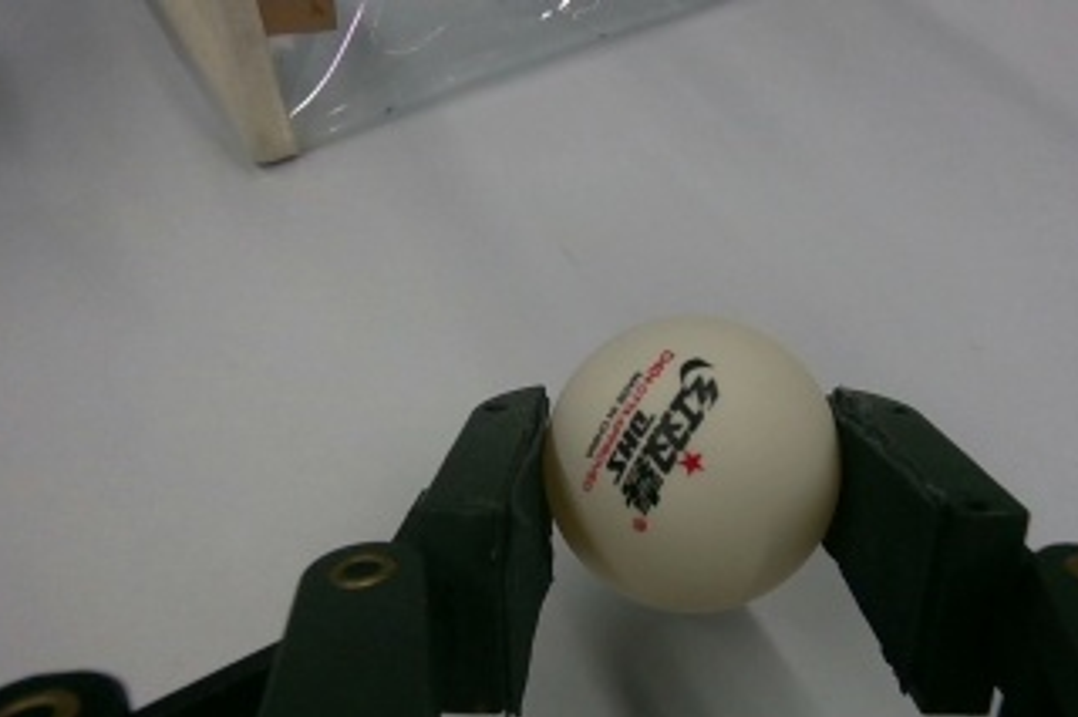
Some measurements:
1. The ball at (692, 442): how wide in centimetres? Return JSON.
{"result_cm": 3.1}
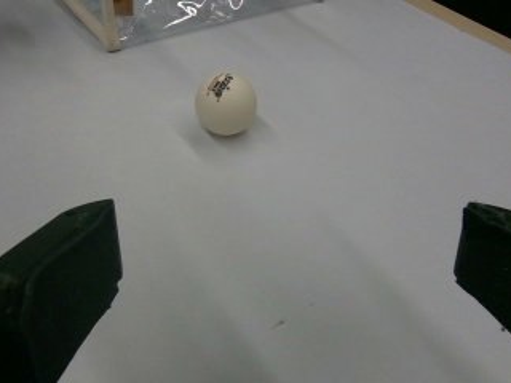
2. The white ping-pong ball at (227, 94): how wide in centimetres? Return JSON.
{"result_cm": 3.7}
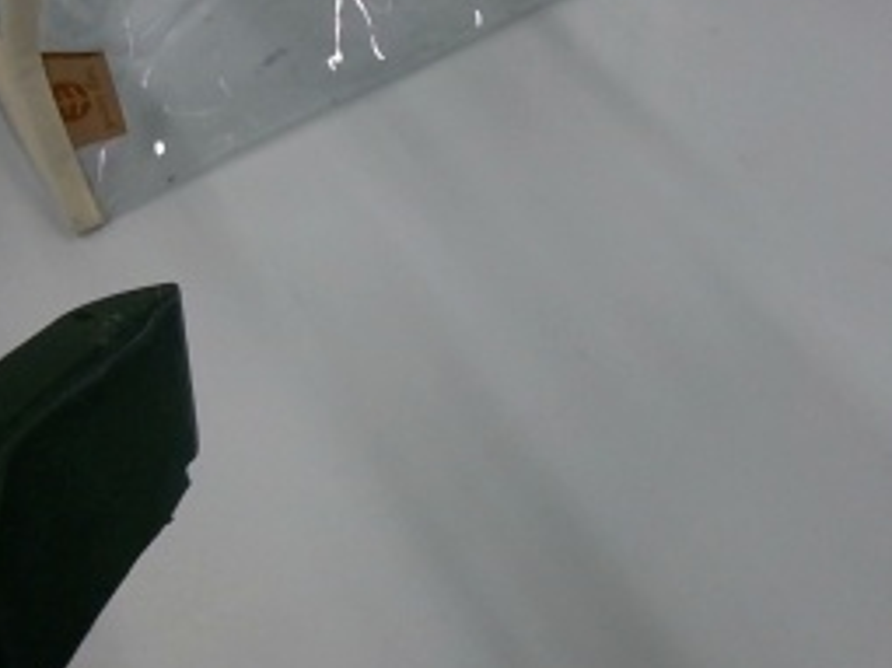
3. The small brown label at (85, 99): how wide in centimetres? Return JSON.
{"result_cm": 1.6}
